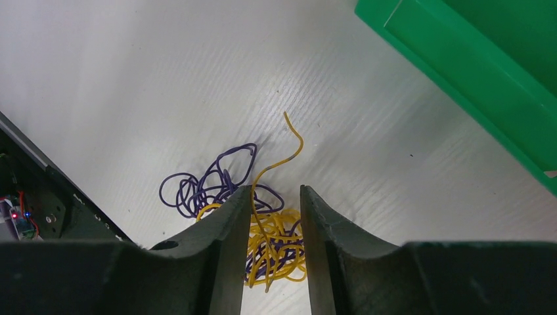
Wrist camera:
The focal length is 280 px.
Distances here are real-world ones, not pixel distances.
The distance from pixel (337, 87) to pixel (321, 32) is 32 mm.
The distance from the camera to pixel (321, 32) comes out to 161 mm.
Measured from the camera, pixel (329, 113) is 173 mm away.
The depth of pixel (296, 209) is 202 mm.
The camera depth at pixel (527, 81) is 99 mm.
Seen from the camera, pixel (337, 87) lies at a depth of 167 mm.
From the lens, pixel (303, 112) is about 180 mm away.
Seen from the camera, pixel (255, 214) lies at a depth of 198 mm.
